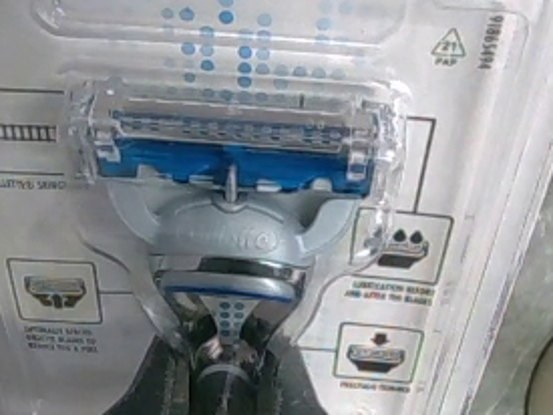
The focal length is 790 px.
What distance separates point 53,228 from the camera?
132 millimetres

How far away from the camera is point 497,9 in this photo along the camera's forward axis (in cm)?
10.9

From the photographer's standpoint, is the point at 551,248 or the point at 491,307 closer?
the point at 491,307

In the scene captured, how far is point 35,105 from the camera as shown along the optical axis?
0.389ft

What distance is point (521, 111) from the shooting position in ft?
0.39

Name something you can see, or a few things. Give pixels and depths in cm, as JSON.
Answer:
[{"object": "blister card", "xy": [234, 154], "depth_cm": 11.8}]

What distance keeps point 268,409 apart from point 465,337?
0.183 feet

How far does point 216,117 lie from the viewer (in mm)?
117

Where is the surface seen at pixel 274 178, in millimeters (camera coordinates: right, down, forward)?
(0, -4, 120)

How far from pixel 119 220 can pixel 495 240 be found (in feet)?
0.20

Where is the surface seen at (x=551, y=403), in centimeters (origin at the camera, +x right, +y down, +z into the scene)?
(25.6, 18.2, 72.0)

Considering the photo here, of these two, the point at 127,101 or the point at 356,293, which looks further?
the point at 356,293

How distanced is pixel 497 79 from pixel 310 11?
29mm

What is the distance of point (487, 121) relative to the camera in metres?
0.12

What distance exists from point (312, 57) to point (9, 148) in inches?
1.93

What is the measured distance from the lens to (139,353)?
0.15m

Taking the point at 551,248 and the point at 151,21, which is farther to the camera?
the point at 551,248

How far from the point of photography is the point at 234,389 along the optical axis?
11.3cm
